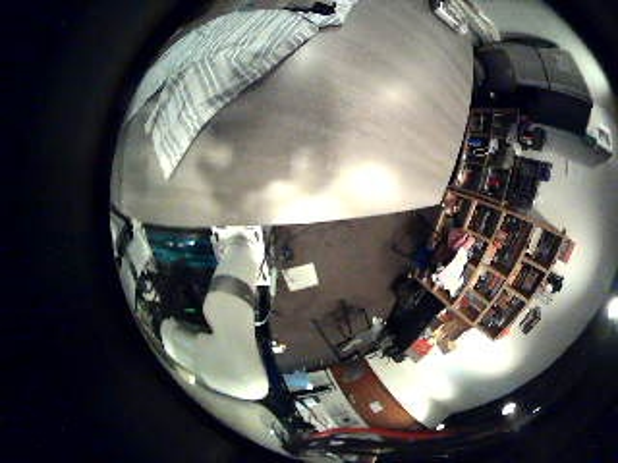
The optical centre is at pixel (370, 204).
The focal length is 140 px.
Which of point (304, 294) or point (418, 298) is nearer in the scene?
point (304, 294)

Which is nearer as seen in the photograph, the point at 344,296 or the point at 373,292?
the point at 344,296

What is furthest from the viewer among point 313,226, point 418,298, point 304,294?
point 418,298

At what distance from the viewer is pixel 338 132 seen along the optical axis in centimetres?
23.6

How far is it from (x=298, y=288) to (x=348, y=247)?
636 mm

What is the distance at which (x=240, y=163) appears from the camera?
0.17m

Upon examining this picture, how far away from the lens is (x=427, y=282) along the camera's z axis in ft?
6.47

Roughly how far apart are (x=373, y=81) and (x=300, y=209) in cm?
28.2

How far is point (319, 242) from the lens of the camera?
1.17m

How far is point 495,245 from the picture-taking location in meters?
1.28

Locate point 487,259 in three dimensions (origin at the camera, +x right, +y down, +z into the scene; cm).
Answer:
(136.1, 64.7, 132.8)

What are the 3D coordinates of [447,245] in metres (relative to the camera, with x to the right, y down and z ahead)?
(0.709, 0.391, 1.221)

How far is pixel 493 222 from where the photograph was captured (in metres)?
1.52

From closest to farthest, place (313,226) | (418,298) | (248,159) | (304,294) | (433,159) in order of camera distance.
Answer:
(248,159) → (433,159) → (313,226) → (304,294) → (418,298)

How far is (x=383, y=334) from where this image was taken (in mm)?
1837

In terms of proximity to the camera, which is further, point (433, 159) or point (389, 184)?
point (433, 159)

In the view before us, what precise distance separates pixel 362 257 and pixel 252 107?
1.50 metres

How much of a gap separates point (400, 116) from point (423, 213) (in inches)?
66.61

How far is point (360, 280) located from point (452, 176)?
1.86 meters

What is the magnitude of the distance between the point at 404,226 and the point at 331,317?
151.8 centimetres

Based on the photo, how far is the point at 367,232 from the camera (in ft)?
4.59

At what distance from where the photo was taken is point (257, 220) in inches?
8.30

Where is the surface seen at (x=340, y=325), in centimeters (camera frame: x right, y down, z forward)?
(-43.0, 174.8, 167.9)
